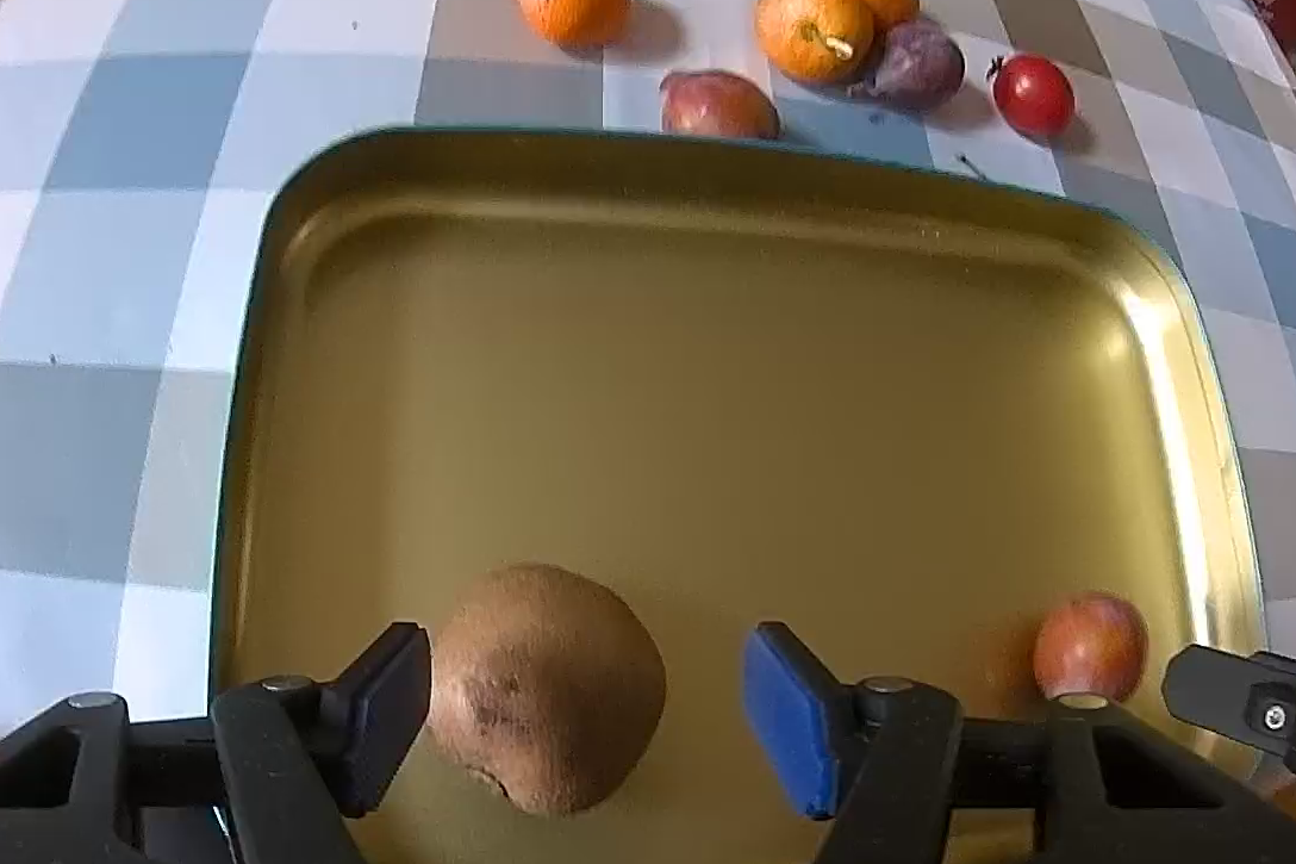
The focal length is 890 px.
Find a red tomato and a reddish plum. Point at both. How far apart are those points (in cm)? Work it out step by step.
Red tomato: pixel (1030, 93), depth: about 30.3 cm
Reddish plum: pixel (720, 105), depth: about 26.2 cm
Gap in the image plane: about 13.8 cm
Depth gap = 30.3 - 26.2 = 4.1 cm
Straight-line distance = sqrt(gap in the image plane^2 + depth gap^2) = sqrt(13.8^2 + 4.1^2) = 14.4 cm
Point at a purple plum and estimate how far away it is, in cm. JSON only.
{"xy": [916, 63], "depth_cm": 29.2}
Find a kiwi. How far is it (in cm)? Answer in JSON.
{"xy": [546, 689], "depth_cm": 17.4}
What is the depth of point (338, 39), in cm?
28.7
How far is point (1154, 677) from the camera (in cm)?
24.5
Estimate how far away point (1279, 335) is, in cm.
31.6
